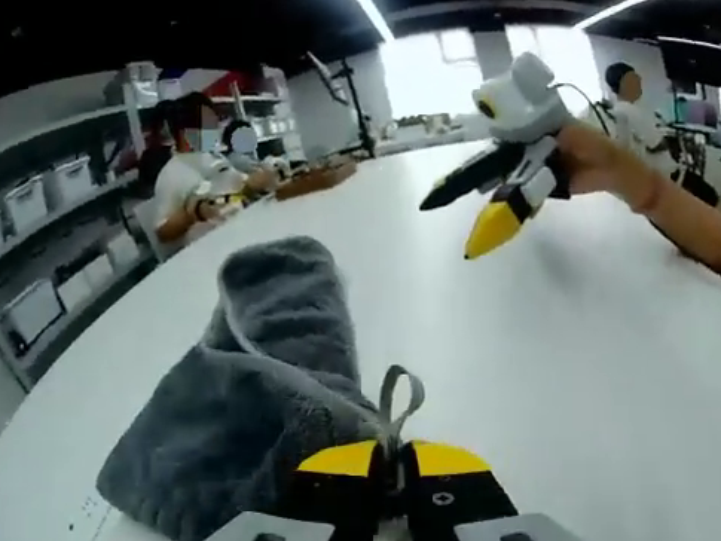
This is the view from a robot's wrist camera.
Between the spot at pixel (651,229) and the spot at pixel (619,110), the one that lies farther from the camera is the spot at pixel (619,110).
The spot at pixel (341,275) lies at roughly 0.379 metres from the camera.
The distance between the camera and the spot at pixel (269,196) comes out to 1.441 metres.
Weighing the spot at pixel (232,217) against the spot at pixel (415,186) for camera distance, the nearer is the spot at pixel (415,186).
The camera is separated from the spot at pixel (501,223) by 0.209 metres.
